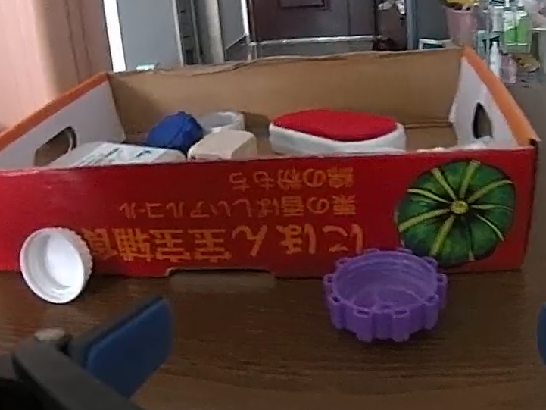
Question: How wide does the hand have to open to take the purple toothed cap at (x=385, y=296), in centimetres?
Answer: approximately 5cm

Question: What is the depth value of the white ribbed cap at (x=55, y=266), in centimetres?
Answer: approximately 28cm

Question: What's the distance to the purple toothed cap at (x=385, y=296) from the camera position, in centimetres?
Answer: approximately 25cm

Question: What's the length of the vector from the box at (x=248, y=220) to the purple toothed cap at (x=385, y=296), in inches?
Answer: approximately 3in

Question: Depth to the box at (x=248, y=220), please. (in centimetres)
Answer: approximately 28cm

